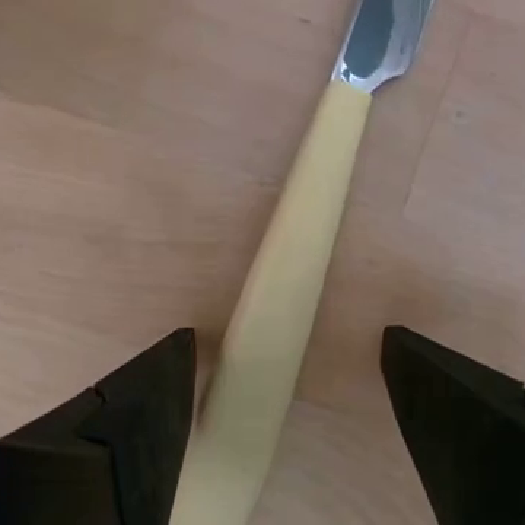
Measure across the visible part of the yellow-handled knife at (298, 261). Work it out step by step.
Actual size ~ 1.5 cm
Edge pixels: (259, 247), (326, 271)
Size in pixels = sqrt((326 - 259)**2 + (271 - 247)**2) = 71 px
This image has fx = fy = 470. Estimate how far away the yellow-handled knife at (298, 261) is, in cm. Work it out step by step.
Depth = focal length * actual size / size in pixels = 470 * 1.5 / 71 = 9.9 cm
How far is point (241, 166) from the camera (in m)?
0.107
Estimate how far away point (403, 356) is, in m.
0.095
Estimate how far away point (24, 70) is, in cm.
10.8
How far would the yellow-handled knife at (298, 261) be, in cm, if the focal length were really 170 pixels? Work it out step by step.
Depth = focal length * actual size / size in pixels = 170 * 1.5 / 71 = 3.6 cm
